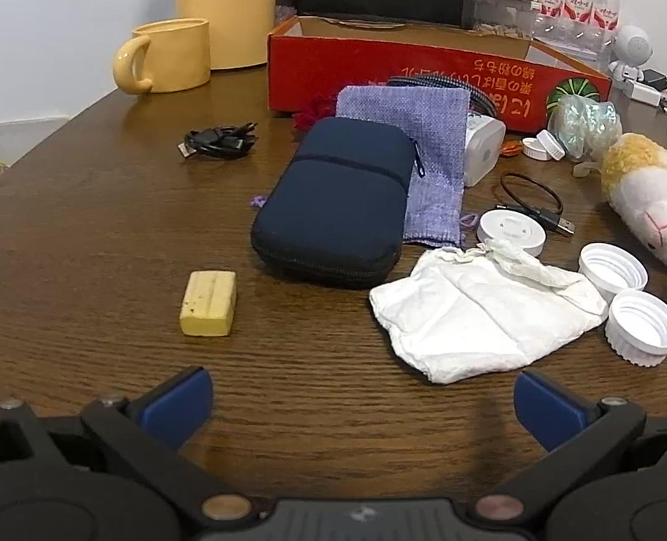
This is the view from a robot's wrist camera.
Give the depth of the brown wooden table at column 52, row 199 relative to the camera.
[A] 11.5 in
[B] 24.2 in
[A]
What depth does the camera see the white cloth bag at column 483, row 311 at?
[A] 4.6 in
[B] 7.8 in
[B]
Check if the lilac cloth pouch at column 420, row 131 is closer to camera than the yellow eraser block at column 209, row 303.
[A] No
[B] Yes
[A]
